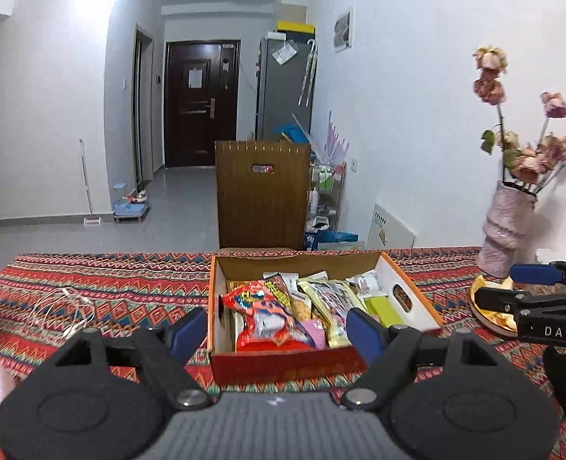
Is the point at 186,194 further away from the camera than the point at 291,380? Yes.
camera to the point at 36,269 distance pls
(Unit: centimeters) 48.3 centimeters.
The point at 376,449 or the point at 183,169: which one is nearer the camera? The point at 376,449.
